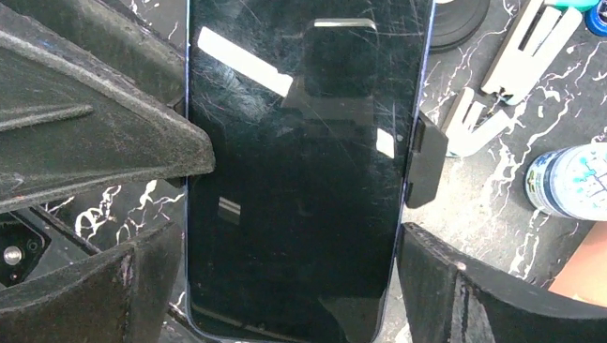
What's the camera's distance to the surface at column 425, row 7? In centimetres, please. Answer in JSON. Answer: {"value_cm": 11.2}
Which is nearest the camera out of the surface at column 216, row 45 and the surface at column 560, row 156? Answer in JSON. Answer: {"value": "surface at column 216, row 45"}
Need the closer of the surface at column 484, row 212 and the surface at column 547, row 319 to the camera. Answer in JSON. Answer: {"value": "surface at column 547, row 319"}
Which of the two, the surface at column 571, row 338 or the surface at column 254, row 331, is further from the camera? Answer in JSON. Answer: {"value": "surface at column 254, row 331"}
Now find how far the surface at column 216, row 45 is from the surface at column 560, row 156. In centimetres, please. Answer in JSON. Answer: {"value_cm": 33.7}
